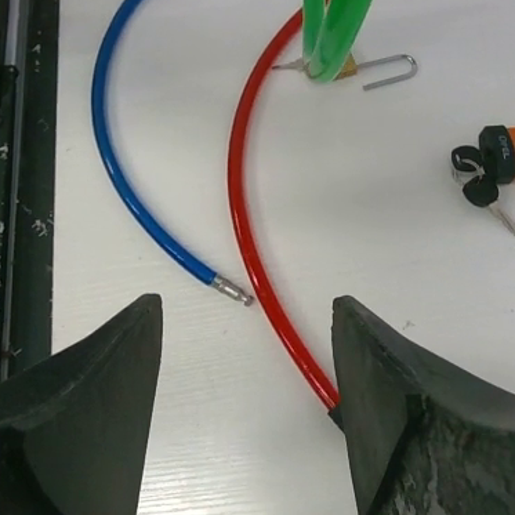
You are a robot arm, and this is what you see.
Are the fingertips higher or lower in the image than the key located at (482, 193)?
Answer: lower
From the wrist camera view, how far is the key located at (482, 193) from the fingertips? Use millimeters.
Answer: 323
